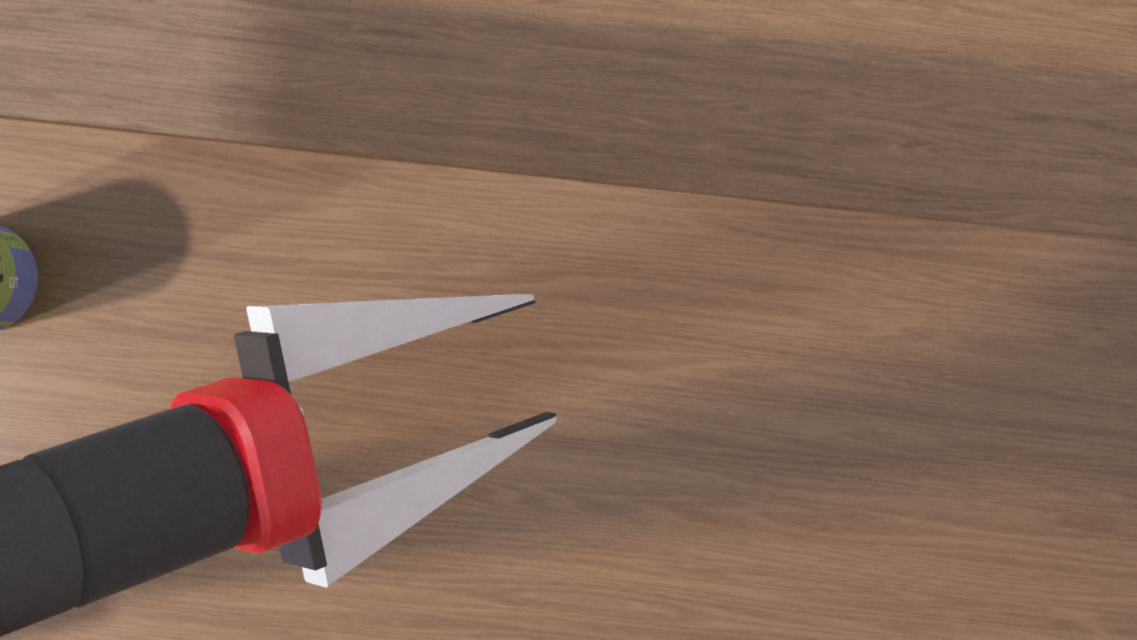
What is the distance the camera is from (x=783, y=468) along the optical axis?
3.551 ft

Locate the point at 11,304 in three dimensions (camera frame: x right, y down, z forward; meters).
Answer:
(-0.323, -0.009, 1.043)

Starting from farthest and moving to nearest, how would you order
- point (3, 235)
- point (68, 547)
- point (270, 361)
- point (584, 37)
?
point (584, 37)
point (3, 235)
point (270, 361)
point (68, 547)

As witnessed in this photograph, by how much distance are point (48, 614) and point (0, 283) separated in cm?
46.8

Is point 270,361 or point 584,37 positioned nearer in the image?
point 270,361

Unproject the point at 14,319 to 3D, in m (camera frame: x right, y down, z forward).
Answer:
(-0.330, 0.000, 1.073)

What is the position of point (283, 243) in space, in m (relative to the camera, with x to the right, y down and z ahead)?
(-0.172, -0.046, 1.085)

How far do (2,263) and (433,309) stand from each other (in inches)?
16.69

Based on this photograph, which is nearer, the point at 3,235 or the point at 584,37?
the point at 3,235

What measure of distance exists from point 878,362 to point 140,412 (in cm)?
44.5

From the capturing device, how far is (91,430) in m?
1.08

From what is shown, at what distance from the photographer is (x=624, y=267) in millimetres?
1085

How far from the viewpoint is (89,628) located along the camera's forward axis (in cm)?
108.0

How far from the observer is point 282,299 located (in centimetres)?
108.4

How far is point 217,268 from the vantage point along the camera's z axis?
108.4cm

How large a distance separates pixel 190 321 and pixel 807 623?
16.28 inches

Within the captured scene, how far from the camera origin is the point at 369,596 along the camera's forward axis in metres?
1.08

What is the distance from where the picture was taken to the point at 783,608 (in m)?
1.08

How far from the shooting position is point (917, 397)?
3.554ft

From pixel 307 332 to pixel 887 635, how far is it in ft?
1.81

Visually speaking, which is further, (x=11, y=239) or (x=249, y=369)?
(x=11, y=239)

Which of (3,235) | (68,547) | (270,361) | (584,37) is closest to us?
(68,547)

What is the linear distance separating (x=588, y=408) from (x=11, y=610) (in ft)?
1.81
